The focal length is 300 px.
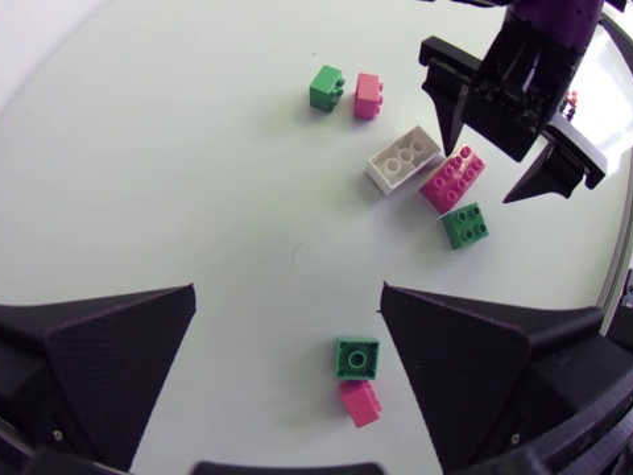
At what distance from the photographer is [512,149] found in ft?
0.403

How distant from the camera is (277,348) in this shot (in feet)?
0.765

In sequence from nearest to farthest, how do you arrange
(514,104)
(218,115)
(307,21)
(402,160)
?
(514,104) → (402,160) → (218,115) → (307,21)

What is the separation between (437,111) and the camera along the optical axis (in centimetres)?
20.7

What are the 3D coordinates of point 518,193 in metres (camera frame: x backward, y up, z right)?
(-0.201, 0.032, 0.166)

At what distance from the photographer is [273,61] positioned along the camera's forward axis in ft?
0.921

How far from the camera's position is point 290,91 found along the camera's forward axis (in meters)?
0.273

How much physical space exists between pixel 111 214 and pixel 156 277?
8.6 centimetres

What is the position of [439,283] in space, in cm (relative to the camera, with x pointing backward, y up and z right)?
(-24.3, -4.0, 10.7)

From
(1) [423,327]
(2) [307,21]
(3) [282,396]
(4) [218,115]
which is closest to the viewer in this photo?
(1) [423,327]

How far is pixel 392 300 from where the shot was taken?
108 mm

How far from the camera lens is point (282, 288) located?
24.2 cm

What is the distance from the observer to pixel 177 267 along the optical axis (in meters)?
0.243

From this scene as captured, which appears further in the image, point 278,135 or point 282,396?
point 278,135

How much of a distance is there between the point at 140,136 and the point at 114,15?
30.4cm

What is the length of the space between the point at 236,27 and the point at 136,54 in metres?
0.142

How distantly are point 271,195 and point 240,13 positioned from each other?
0.258 metres

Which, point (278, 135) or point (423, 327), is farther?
point (278, 135)

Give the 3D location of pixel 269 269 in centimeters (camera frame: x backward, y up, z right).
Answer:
(-24.4, -2.7, -3.8)

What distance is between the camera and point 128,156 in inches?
10.28

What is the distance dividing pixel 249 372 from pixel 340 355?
78 millimetres

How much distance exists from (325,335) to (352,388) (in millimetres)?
50

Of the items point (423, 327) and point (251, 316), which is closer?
point (423, 327)
